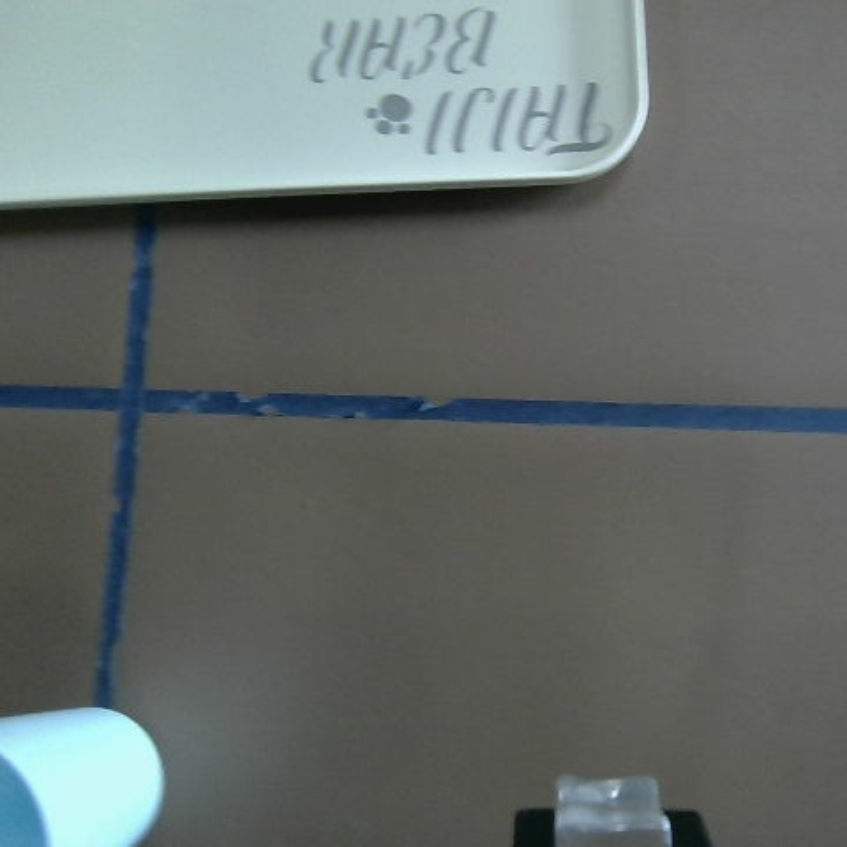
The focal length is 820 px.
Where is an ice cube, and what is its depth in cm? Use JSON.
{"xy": [609, 805], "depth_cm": 15.8}
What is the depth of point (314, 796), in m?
0.320
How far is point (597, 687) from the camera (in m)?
0.317
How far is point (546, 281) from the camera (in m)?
0.339
